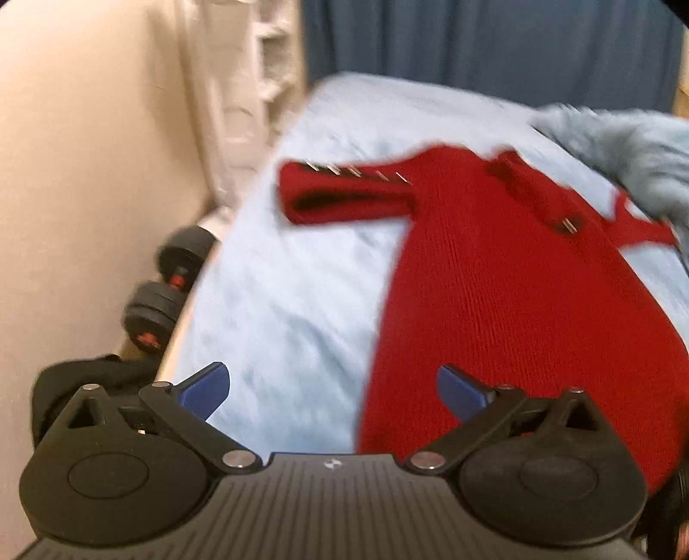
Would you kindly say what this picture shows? A gripper with two dark jaws faces a red garment laid out on a bed with a light blue cover.
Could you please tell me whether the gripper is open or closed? It is open.
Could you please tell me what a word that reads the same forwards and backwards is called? A palindrome.
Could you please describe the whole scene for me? A long red garment is spread across a bed with a light blue cover, seen from behind a gripper with blue pads on its jaws. A fluffy grey-blue textile lies on the right side of the bed, and a blue curtain hangs at the back. Along the left wall there are dark weights on the floor and a white shelf-like unit.
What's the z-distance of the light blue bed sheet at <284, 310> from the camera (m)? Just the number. 0.316
